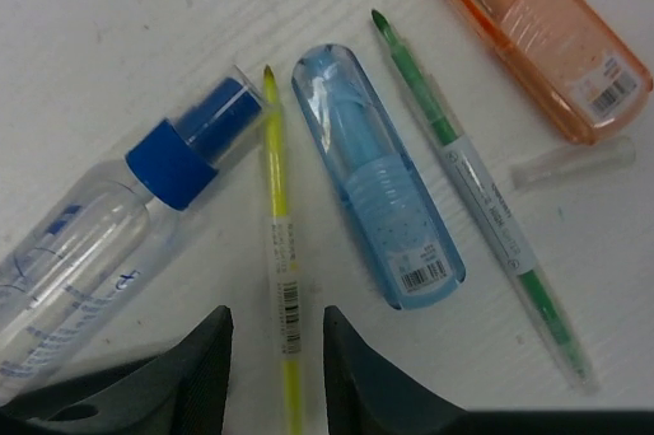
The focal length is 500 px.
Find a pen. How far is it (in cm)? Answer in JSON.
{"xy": [459, 158], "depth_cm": 15.8}
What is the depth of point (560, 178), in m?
0.159
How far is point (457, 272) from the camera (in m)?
0.156
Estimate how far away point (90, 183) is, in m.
0.143
